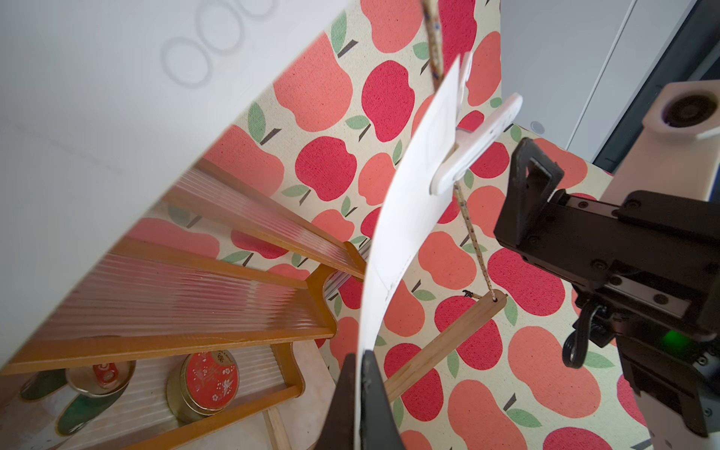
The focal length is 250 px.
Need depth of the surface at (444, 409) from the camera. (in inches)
26.1
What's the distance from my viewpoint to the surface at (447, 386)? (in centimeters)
67.7
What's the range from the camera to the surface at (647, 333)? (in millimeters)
163
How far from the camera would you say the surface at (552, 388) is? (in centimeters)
59.0
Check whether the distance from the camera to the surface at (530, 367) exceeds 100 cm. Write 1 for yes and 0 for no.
0
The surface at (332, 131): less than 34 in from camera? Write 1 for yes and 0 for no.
1
